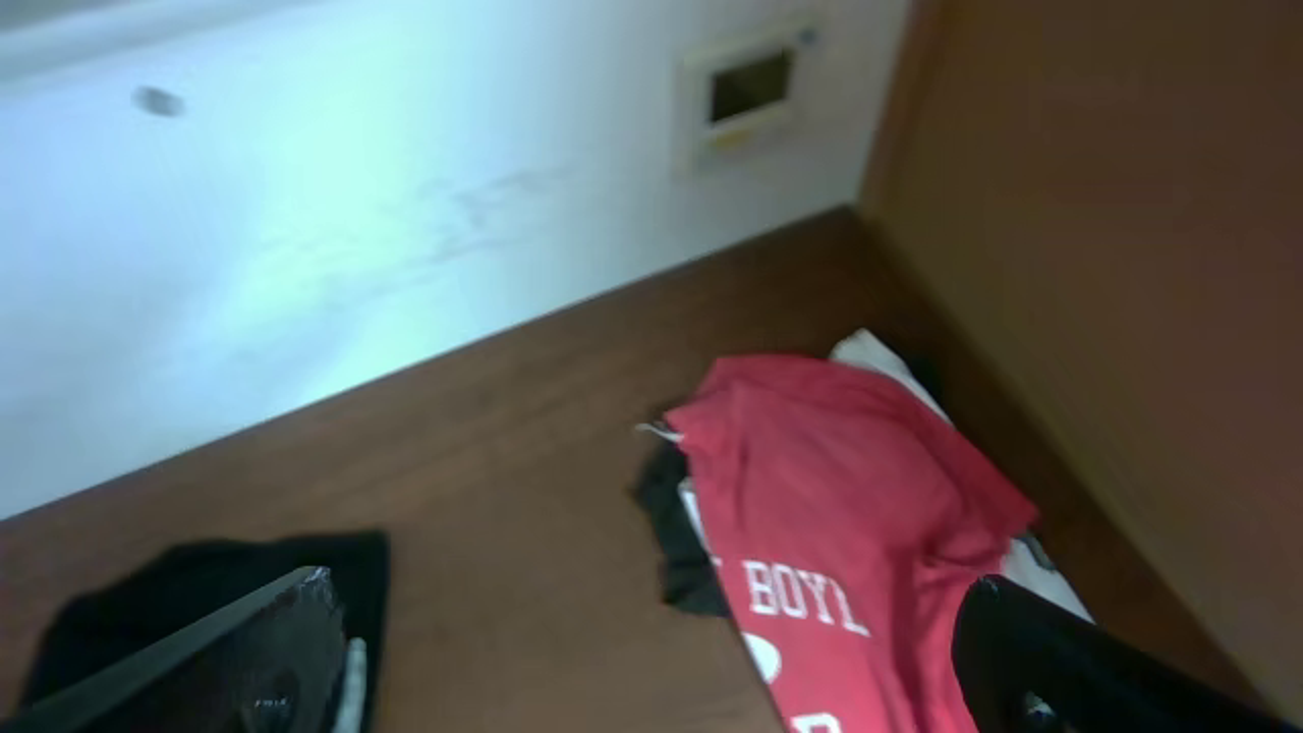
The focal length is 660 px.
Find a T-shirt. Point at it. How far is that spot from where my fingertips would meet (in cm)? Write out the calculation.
Where the fingertips would meet: at (644, 608), depth ≈ 9.5 cm
T-shirt: at (862, 512), depth ≈ 56.9 cm
Forward = object depth - fingertip depth = 56.9 - 9.5 = 47.4 cm
Right of the fingertips ≈ 18.7 cm
Down from the fingertips ≈ 9.2 cm
Total distance = √(forward² + right² + down²) = √(47.4² + 18.7² + 9.2²) = 51.8 cm
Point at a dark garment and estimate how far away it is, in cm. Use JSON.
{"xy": [206, 573], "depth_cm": 57.6}
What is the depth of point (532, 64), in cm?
46.9
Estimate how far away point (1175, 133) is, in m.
0.44
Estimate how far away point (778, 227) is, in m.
0.77
